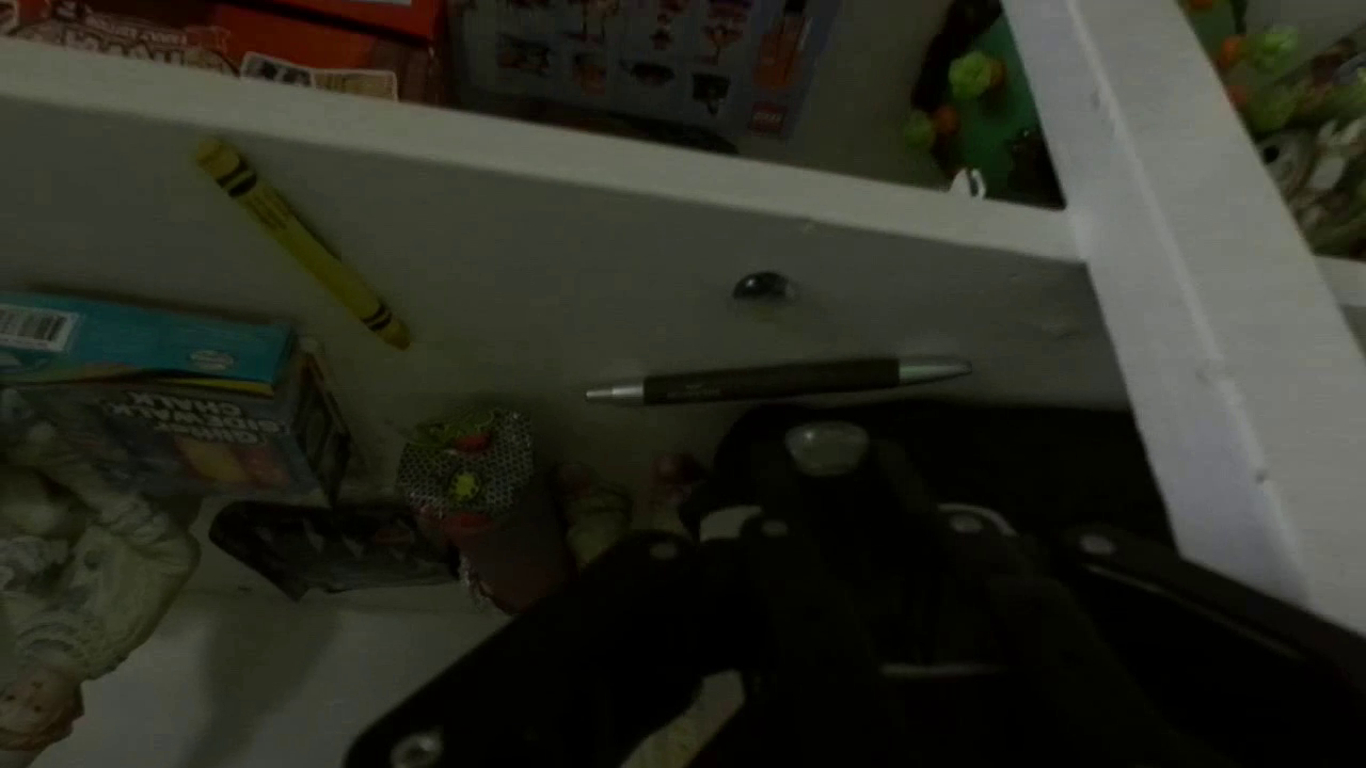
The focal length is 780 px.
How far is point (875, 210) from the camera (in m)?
0.226
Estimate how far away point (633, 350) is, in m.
0.274
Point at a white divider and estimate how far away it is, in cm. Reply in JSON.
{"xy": [1195, 299], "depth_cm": 18.9}
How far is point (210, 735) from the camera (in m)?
0.473
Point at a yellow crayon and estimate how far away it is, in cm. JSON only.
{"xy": [303, 248], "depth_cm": 22.4}
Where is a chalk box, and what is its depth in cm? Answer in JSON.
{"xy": [181, 428], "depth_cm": 26.4}
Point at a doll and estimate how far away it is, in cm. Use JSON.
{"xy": [91, 565], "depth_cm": 32.9}
